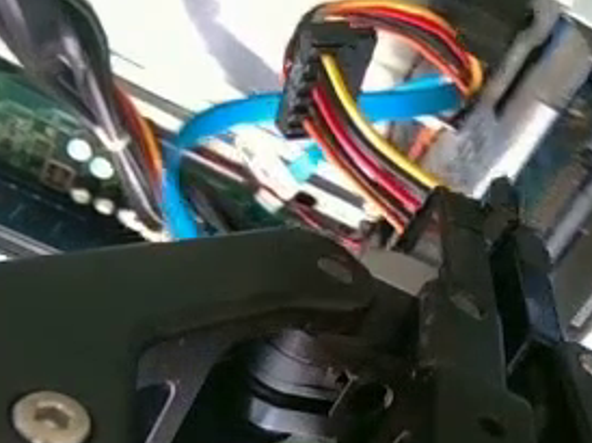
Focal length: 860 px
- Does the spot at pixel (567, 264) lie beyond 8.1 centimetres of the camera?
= yes
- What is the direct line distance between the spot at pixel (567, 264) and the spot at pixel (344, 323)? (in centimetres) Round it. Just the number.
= 8
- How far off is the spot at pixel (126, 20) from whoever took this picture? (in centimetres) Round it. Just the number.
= 33
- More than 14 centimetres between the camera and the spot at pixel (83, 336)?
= no
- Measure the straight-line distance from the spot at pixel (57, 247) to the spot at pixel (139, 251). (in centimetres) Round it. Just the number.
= 23
